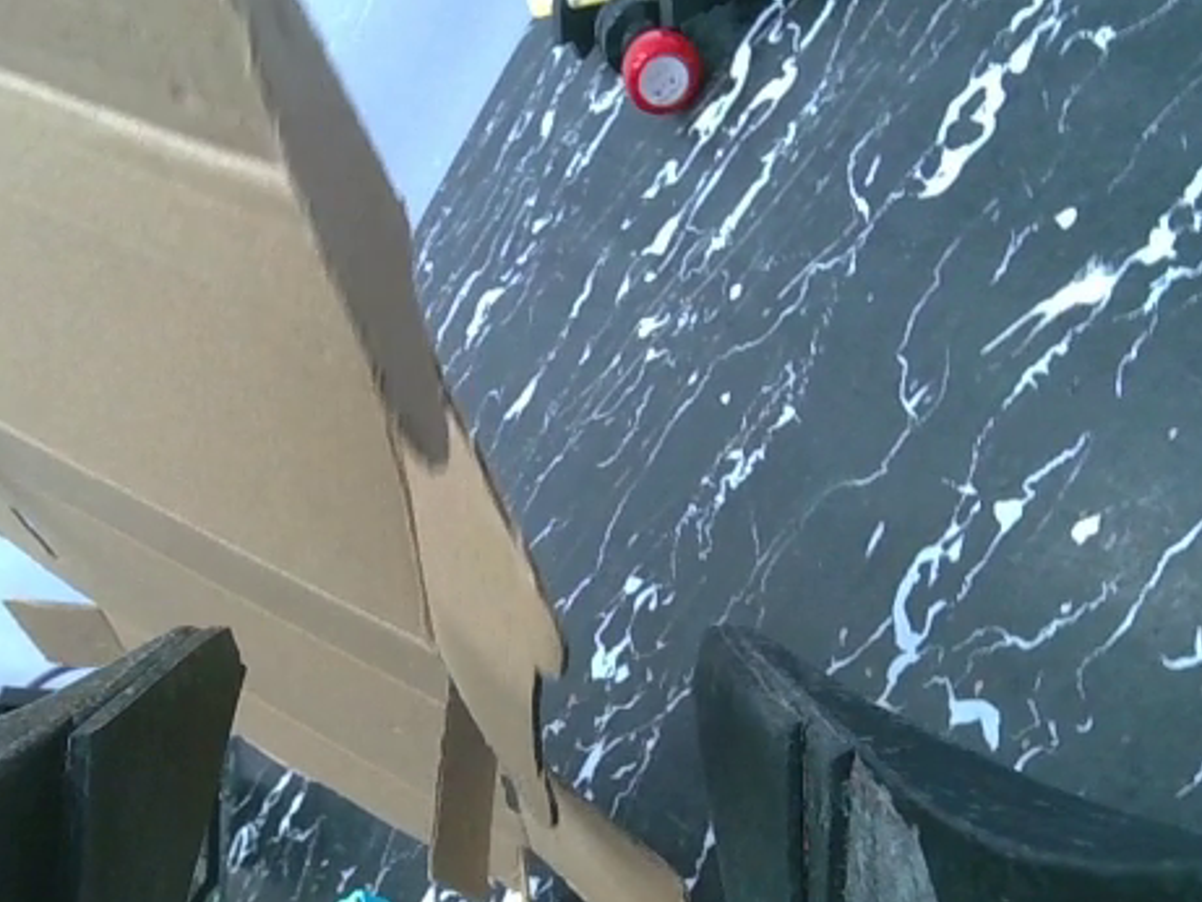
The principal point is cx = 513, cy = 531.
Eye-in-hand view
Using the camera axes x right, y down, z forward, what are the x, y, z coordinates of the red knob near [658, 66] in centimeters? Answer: [6.7, -21.4, 46.9]
